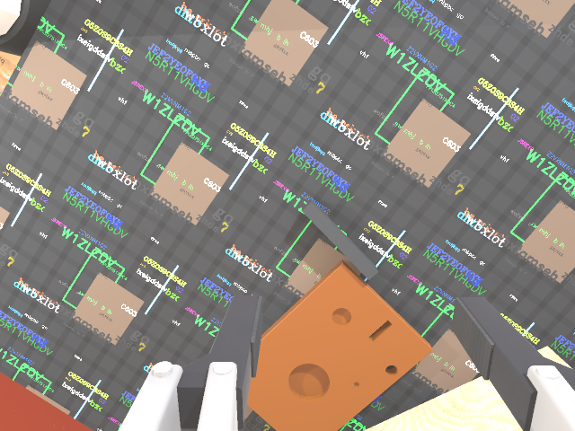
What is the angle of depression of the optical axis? 78°
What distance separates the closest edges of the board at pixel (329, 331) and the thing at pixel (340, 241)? 0.7 centimeters
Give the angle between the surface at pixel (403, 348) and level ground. 0°
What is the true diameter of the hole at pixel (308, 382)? 4.3 centimeters
